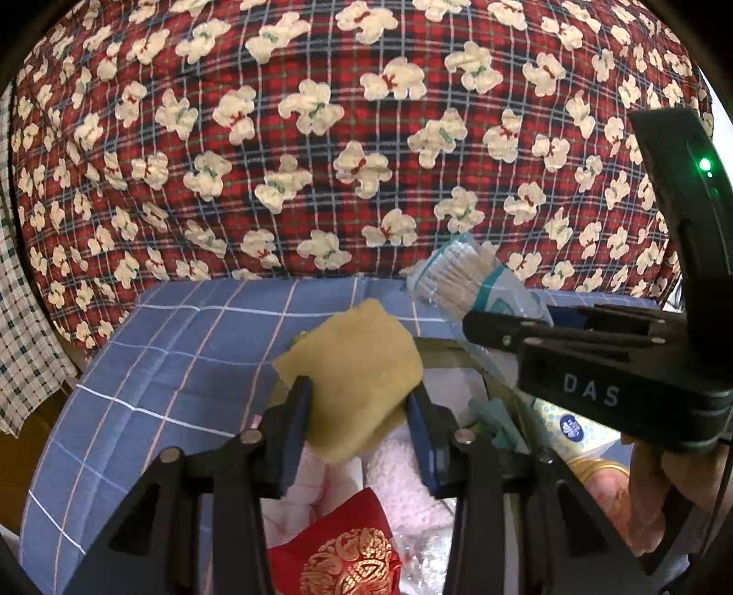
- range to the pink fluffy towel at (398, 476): 0.161 m
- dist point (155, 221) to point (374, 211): 0.355 m
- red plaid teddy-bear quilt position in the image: (320, 137)
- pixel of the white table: no white table in view
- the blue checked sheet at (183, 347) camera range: 0.301 m
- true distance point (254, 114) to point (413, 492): 0.404 m
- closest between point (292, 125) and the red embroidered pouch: the red embroidered pouch
